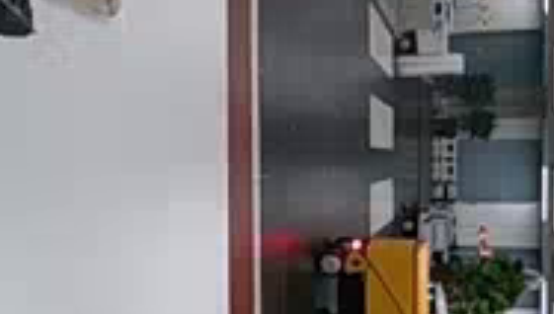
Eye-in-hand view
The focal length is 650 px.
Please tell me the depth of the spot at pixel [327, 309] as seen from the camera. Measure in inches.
about 185.3 inches
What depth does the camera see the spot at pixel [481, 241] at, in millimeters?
about 13809 millimeters
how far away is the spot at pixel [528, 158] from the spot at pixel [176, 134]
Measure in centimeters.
about 1436.7 centimeters
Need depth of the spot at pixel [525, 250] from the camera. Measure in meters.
about 13.658 meters
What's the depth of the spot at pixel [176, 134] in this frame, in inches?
about 18.6 inches
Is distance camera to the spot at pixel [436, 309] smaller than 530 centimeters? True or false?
false
